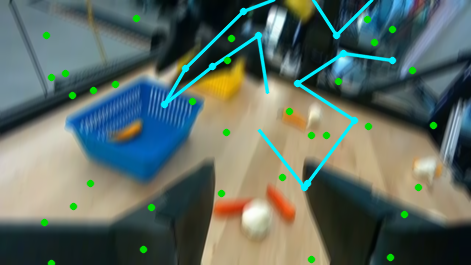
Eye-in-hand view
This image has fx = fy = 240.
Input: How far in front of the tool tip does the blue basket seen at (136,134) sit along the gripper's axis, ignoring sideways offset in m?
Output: 0.240 m
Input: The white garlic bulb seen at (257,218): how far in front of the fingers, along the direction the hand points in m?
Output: 0.126 m
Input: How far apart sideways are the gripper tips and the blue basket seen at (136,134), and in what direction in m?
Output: 0.163 m to the left
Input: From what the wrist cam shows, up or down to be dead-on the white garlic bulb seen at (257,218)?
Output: down
